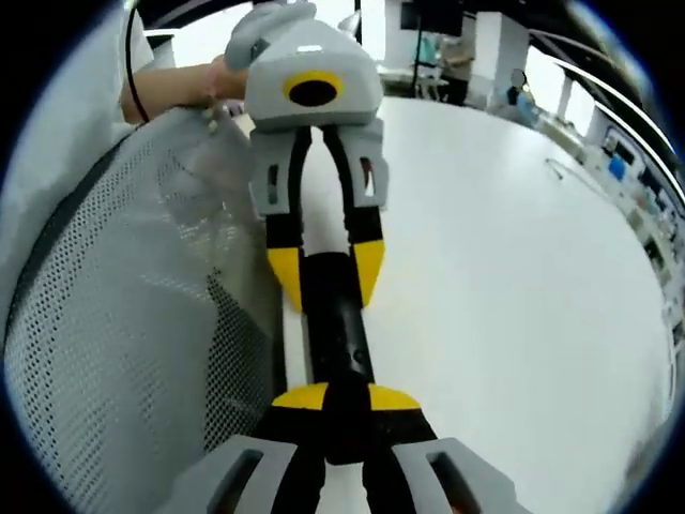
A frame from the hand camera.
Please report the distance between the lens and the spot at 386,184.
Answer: About 13.5 centimetres.
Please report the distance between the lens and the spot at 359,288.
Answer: About 15.5 centimetres.
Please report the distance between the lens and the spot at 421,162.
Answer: About 29.3 centimetres.
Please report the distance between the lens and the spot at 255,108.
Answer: About 8.8 centimetres.
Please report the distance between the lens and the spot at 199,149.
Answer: About 14.9 centimetres.
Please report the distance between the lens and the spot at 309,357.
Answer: About 15.0 centimetres.
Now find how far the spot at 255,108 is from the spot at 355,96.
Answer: ~5.2 centimetres
